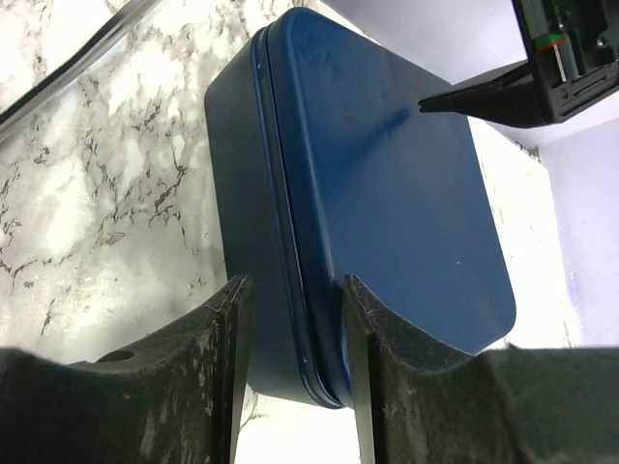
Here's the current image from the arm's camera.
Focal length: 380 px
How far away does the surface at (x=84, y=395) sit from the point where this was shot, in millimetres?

43 millimetres.

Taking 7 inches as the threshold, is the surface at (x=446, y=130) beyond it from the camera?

Yes.

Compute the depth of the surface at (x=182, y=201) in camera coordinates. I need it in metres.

0.193 metres.

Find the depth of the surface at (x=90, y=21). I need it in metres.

0.181 metres.

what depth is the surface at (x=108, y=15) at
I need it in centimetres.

18.8 centimetres.

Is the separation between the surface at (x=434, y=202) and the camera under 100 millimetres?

No.

